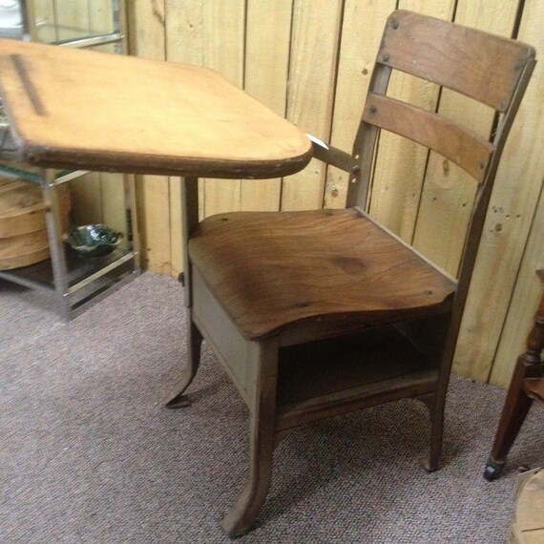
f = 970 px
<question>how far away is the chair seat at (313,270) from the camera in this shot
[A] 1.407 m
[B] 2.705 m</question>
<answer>A</answer>
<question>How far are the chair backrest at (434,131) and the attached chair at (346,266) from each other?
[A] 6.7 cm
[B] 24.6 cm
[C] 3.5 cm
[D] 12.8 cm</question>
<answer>B</answer>
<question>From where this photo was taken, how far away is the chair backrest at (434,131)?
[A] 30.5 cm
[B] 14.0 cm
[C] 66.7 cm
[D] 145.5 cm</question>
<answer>D</answer>
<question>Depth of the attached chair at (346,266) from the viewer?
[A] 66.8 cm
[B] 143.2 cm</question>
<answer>B</answer>
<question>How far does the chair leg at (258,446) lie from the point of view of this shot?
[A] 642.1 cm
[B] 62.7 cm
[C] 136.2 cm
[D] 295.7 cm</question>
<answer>C</answer>
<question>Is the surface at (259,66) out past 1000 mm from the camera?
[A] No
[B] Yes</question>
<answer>B</answer>
